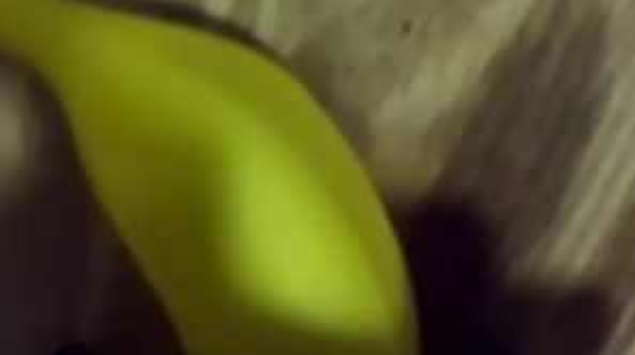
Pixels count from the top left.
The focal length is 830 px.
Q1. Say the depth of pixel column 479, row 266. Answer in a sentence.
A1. Seen from the camera, pixel column 479, row 266 lies at a depth of 6 inches.

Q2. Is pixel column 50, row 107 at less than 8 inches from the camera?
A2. Yes

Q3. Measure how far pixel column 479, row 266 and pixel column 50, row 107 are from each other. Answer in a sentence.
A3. The direct distance between pixel column 479, row 266 and pixel column 50, row 107 works out to 3 inches.

